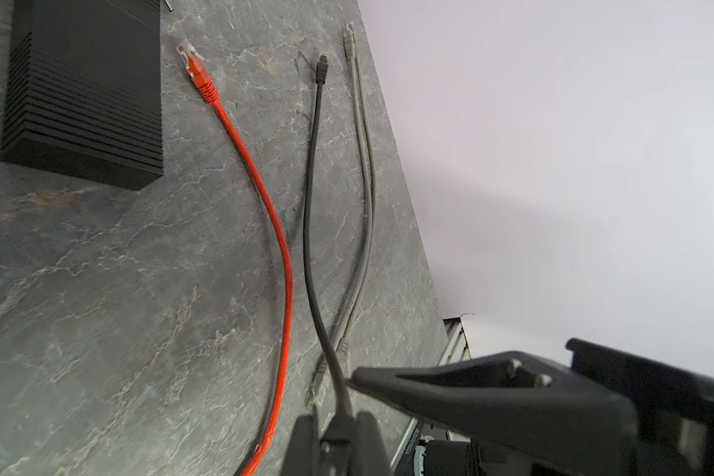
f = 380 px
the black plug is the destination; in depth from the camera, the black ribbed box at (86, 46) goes closer
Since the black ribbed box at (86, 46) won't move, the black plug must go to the left in the image to meet it.
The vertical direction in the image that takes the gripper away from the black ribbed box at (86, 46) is down.
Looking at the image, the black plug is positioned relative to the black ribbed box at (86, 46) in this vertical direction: down.
